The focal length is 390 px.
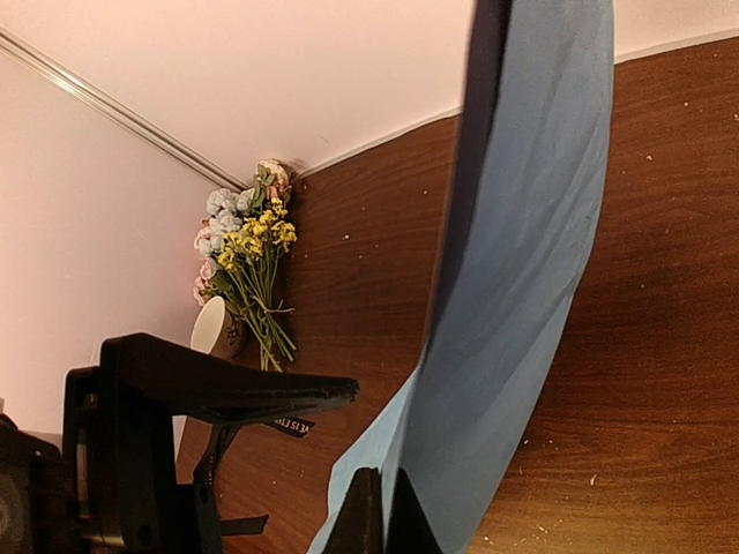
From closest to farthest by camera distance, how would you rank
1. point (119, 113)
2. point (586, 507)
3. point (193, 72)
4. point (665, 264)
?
point (586, 507), point (665, 264), point (193, 72), point (119, 113)

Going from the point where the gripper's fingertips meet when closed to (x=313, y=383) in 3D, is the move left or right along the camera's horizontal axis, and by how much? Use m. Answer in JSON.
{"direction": "left", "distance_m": 0.022}

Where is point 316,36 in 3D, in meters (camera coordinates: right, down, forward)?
(-0.084, -0.343, 0.488)

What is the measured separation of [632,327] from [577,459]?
0.11 meters

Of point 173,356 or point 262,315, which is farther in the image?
point 262,315

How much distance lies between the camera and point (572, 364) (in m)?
0.29

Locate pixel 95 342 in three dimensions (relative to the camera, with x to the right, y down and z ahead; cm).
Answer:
(-53.9, 13.0, 61.4)

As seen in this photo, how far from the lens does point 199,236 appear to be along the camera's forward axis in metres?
0.74

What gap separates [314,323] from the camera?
53.5cm

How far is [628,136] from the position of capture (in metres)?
0.33

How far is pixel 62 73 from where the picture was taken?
22.39 inches

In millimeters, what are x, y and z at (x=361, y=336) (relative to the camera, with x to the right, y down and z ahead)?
(-16, 74, 464)

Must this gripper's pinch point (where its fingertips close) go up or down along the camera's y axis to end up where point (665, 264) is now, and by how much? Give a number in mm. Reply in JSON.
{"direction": "up", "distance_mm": 63}

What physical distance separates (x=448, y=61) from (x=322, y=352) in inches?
17.00

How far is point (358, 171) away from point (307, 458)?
0.44 m

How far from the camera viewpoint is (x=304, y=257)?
0.62 m

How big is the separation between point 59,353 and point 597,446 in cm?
81.8

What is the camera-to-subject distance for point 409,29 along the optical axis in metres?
0.45

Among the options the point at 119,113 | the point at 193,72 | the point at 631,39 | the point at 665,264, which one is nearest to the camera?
the point at 665,264

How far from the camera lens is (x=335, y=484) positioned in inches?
15.25

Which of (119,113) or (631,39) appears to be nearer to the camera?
(631,39)

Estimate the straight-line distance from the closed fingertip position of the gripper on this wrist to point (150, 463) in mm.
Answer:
77

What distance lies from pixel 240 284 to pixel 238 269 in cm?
2.9

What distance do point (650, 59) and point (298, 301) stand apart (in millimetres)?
589

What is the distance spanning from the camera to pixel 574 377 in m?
0.28

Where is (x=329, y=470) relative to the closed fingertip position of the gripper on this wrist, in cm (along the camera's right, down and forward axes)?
(-5.3, 16.8, 31.4)

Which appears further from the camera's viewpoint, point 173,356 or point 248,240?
point 248,240
